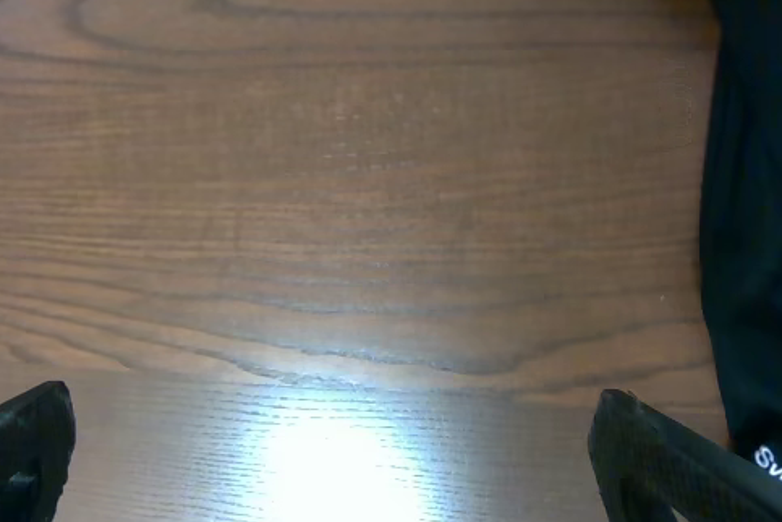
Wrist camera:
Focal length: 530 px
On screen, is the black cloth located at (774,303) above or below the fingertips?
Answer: above
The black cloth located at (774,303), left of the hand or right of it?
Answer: right
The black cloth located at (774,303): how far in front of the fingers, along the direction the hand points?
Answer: 0.144 meters
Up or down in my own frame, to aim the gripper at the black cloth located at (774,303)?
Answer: down
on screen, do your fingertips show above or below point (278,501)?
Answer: above
